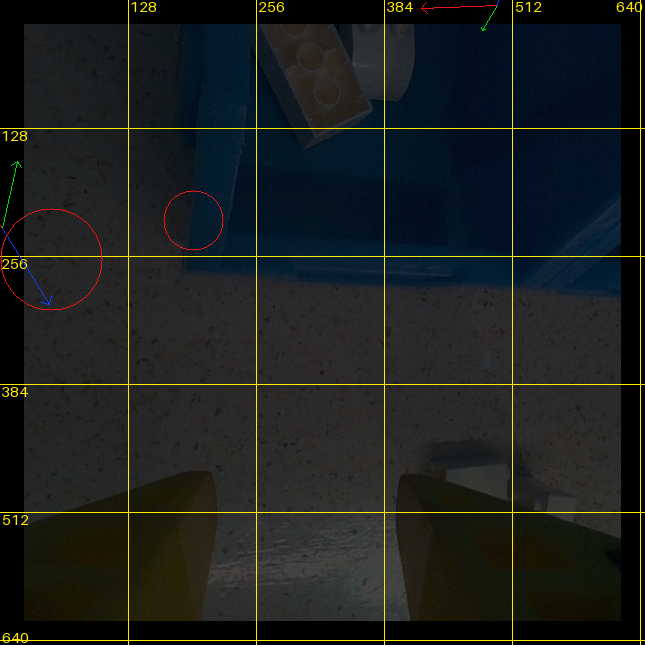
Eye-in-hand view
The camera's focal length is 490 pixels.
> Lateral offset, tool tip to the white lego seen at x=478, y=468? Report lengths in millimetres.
91 millimetres right.
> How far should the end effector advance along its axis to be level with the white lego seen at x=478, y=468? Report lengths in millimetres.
~125 millimetres.
